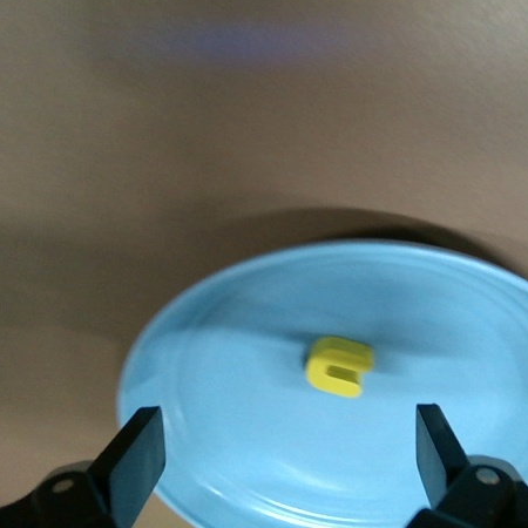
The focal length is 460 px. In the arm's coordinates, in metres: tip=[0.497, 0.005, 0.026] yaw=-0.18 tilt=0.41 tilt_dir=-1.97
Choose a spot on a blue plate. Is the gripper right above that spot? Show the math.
Blue plate: pixel (377, 377)
Spot straight below the gripper: (298, 367)
Error right in the picture ~ 0.032 m
Error up in the picture ~ -0.004 m
Picture right, in the arm's axes = (cos(yaw), sin(yaw)) = (cos(-0.18), sin(-0.18)) = (0.984, -0.179)
Picture up, in the arm's axes = (-sin(yaw), cos(yaw)) = (0.179, 0.984)
Move = error right * picture right + error up * picture up = 0.032 * (0.984, -0.179) + (-0.004) * (0.179, 0.984) = (0.031, -0.010) m
New position = tip + move = (0.497, 0.005) + (0.031, -0.010) = (0.528, -0.005) m
Distance to move = sqrt(0.031**2 + (-0.010)**2) = 0.033 m
Lined up (within 0.02 m)? 0.033 >= 0.02, so no
